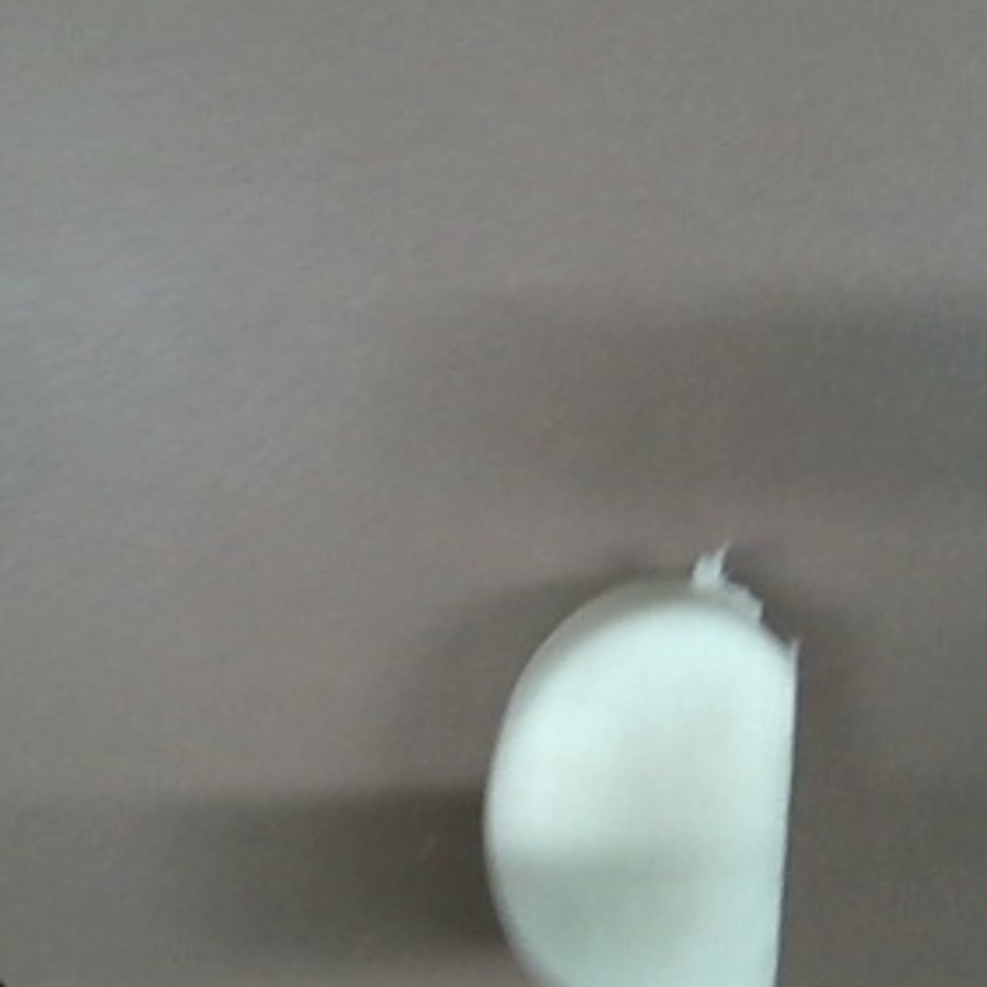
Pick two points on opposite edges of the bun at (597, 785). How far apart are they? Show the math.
Real size ≈ 4.4 cm
Opposite edges: (489, 778), (789, 800)
Size in the image = √((789 - 489)² + (800 - 778)²) = 301 px
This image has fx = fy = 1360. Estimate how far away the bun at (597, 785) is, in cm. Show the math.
Depth = focal length · real size / size in the image = 1360 · 4.4 / 301 = 19.9 cm
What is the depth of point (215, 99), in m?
0.21
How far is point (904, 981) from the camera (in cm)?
22.9
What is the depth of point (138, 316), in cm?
21.5
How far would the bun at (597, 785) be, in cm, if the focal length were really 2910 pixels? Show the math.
Depth = focal length · real size / size in the image = 2910 · 4.4 / 301 = 42.5 cm
